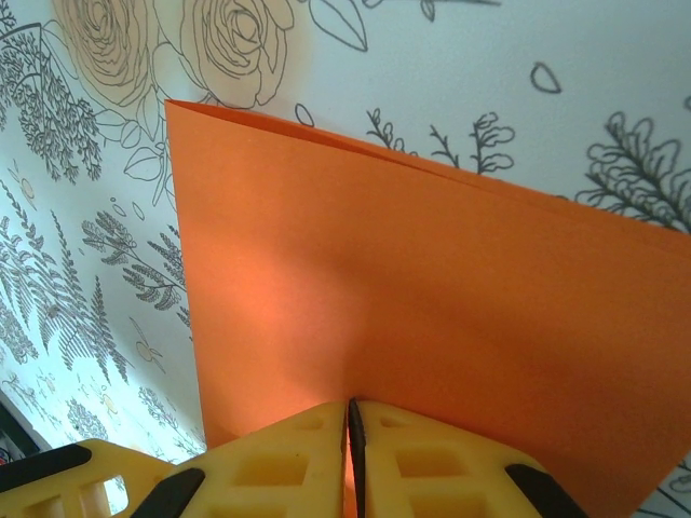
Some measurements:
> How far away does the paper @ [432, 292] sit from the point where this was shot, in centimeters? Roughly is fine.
The paper @ [432, 292] sits about 7 cm away.
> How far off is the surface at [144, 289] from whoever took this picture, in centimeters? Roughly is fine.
13 cm from the camera.
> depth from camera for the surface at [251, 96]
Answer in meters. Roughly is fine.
The camera is 0.08 m from the surface at [251, 96].
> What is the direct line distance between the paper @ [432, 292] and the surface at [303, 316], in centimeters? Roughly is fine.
Roughly 3 cm in a straight line.
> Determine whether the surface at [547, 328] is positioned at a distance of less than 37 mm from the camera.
No
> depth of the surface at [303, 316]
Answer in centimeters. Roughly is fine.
Depth: 9 cm.
